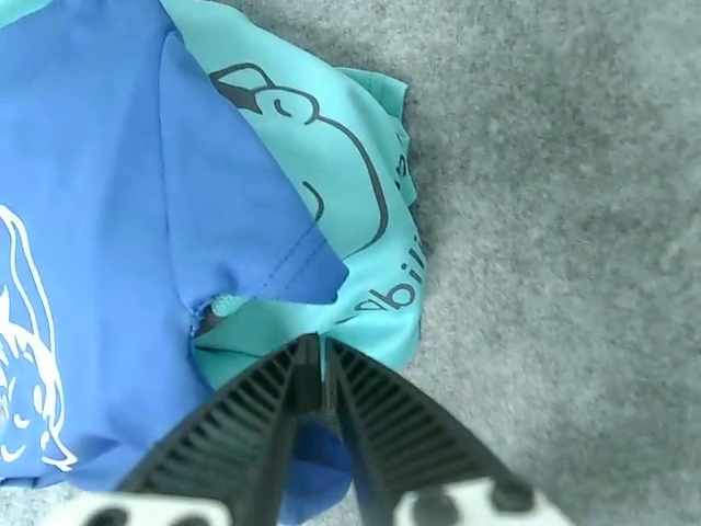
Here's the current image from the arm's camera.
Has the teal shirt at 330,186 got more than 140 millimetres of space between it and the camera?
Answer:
yes
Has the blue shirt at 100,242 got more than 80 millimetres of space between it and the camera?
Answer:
yes
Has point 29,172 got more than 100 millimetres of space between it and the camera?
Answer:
yes
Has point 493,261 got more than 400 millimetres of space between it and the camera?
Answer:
no
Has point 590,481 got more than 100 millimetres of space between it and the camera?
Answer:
yes
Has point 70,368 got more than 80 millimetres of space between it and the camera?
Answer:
yes
